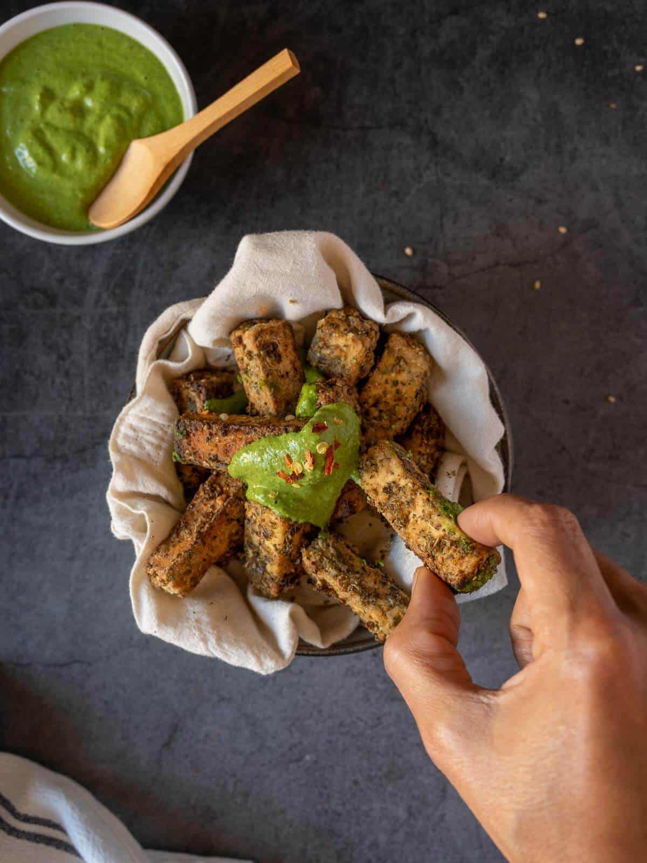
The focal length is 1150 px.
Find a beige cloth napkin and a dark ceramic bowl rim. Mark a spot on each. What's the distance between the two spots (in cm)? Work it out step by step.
Beige cloth napkin: pixel (152, 418), depth: about 45.9 cm
Dark ceramic bowl rim: pixel (500, 446), depth: about 47.4 cm
Gap in the image plane: about 14.2 cm
Depth gap = 47.4 - 45.9 = 1.5 cm
Distance = sqrt(gap in the image plane^2 + depth gap^2) = sqrt(14.2^2 + 1.5^2) = 14.3 cm
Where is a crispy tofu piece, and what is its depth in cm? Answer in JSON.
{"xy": [424, 518], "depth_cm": 42.8}
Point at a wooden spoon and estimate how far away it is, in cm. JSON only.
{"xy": [179, 143], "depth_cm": 47.5}
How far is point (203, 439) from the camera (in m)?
0.443
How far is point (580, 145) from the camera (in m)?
0.524
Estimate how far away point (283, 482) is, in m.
0.429
